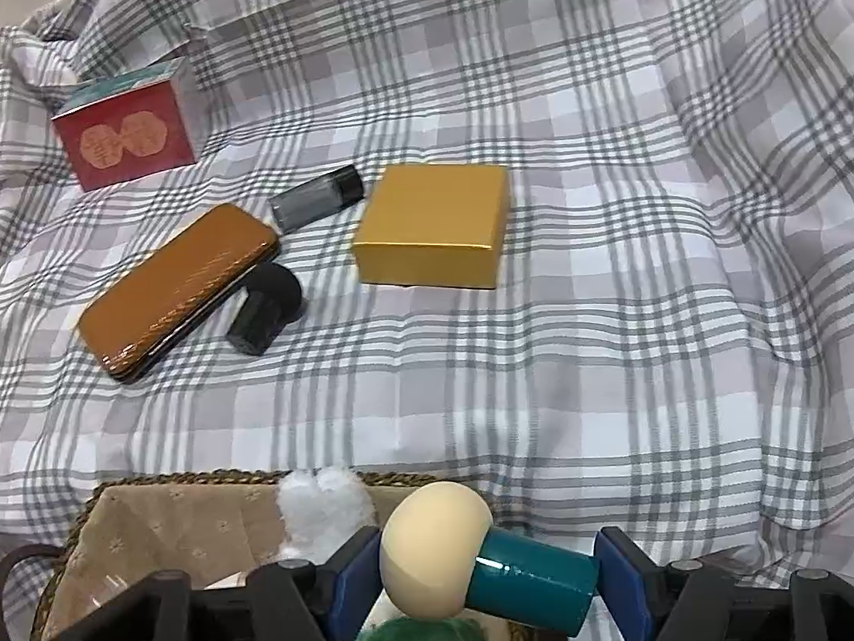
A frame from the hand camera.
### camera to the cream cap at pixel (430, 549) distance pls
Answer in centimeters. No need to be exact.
Approximately 12 cm.

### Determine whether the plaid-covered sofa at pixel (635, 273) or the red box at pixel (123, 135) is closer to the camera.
The plaid-covered sofa.

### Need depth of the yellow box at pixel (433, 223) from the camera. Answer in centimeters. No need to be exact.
Approximately 33 cm.

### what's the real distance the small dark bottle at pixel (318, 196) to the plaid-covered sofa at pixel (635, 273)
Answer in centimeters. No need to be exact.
Approximately 23 cm.

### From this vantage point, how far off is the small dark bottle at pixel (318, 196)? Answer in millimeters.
Approximately 384 mm.

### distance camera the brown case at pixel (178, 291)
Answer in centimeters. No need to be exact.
Approximately 34 cm.

